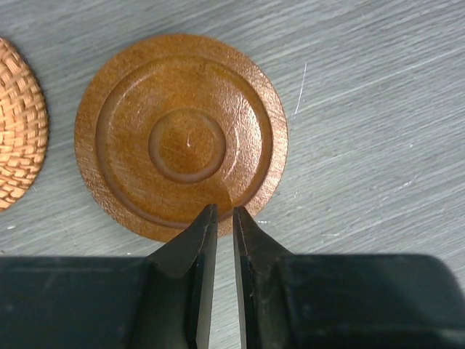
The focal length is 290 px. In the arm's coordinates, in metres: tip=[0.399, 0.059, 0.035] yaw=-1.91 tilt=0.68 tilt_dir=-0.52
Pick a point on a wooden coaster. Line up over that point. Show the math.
Wooden coaster: pixel (182, 131)
Where the gripper would land: (221, 205)
Offset right in the image ~ -0.021 m
Offset up in the image ~ 0.041 m
Image right, in the arm's axes = (cos(yaw), sin(yaw)) = (cos(-1.91), sin(-1.91)) = (-0.333, -0.943)
Image up, in the arm's axes = (-sin(yaw), cos(yaw)) = (0.943, -0.333)
Move = offset right * image right + offset up * image up = -0.021 * (-0.333, -0.943) + 0.041 * (0.943, -0.333) = (0.046, 0.006) m
New position = tip + move = (0.399, 0.059) + (0.046, 0.006) = (0.445, 0.065) m
Length of the move = sqrt(0.046**2 + 0.006**2) = 0.046 m
Lined up already (within 0.02 m)? 0.046 >= 0.02, so no
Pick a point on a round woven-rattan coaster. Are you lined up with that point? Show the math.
Round woven-rattan coaster: pixel (23, 113)
Where the gripper would land: (221, 205)
Offset right in the image ~ -0.097 m
Offset up in the image ~ 0.052 m
Image right, in the arm's axes = (cos(yaw), sin(yaw)) = (cos(-1.91), sin(-1.91)) = (-0.333, -0.943)
Image up, in the arm's axes = (-sin(yaw), cos(yaw)) = (0.943, -0.333)
Move = offset right * image right + offset up * image up = -0.097 * (-0.333, -0.943) + 0.052 * (0.943, -0.333) = (0.081, 0.074) m
New position = tip + move = (0.399, 0.059) + (0.081, 0.074) = (0.480, 0.133) m
Length of the move = sqrt(0.081**2 + 0.074**2) = 0.110 m
Lined up (within 0.02 m)? 0.110 >= 0.02, so no
